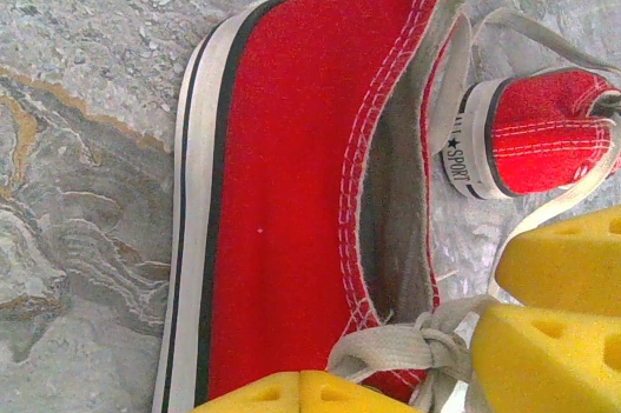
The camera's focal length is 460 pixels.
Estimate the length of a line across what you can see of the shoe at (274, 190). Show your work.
Real size: about 7.3 cm
Opposite edges: (175, 181), (426, 206)
Size in pixels = sqrt((426 - 175)^2 + (206 - 181)^2) = 252 px
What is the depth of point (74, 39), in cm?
12.1
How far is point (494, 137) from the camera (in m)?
0.226
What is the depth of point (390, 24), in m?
0.111
